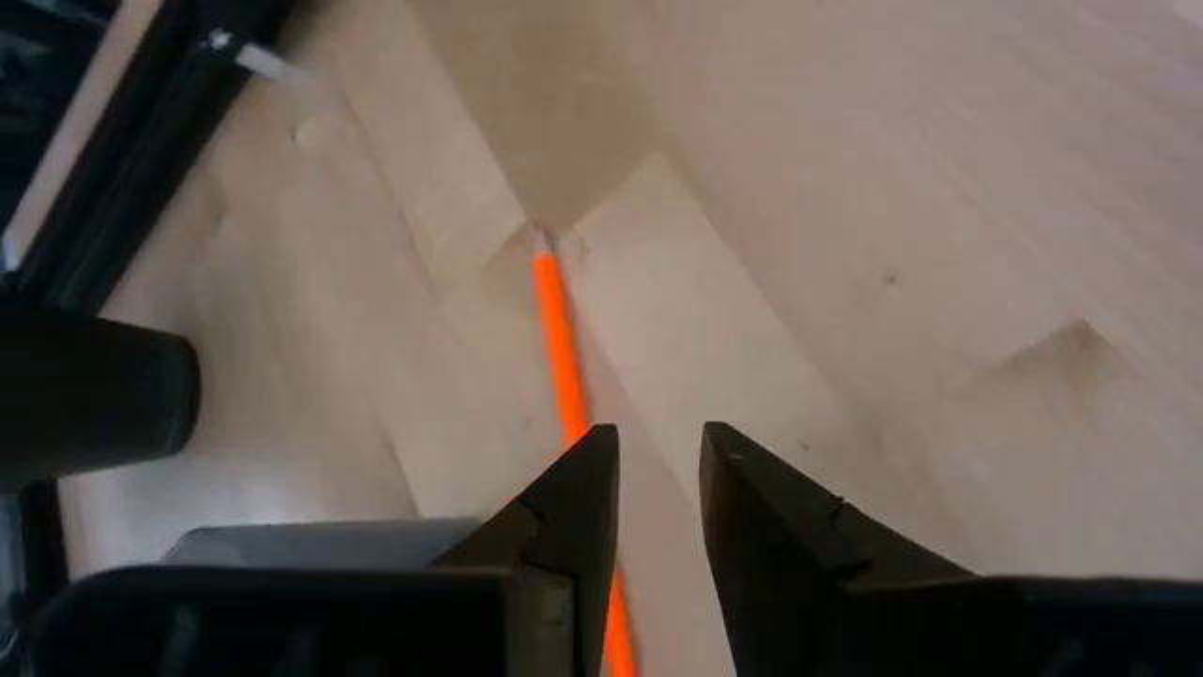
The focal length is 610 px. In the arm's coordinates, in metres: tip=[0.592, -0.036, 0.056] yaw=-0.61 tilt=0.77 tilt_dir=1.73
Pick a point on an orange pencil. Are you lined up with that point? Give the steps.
Orange pencil: pixel (561, 358)
Where the gripper would land if lowered vertically: (757, 449)
Gap right in the image ≈ -0.056 m
Gap up in the image ≈ 0.027 m
Image right, in the arm's axes = (cos(yaw), sin(yaw)) = (cos(-0.61), sin(-0.61)) = (0.820, -0.573)
Image up, in the arm's axes = (-sin(yaw), cos(yaw)) = (0.573, 0.820)
Move = gap right * image right + gap up * image up = -0.056 * (0.820, -0.573) + 0.027 * (0.573, 0.820) = (-0.030, 0.054) m
Target = tip + move = (0.592, -0.036) + (-0.030, 0.054) = (0.562, 0.018) m
Distance to move = sqrt((-0.030)^2 + 0.054^2) = 0.062 m
Lined up (within 0.02 m)? 0.062 >= 0.02, so no
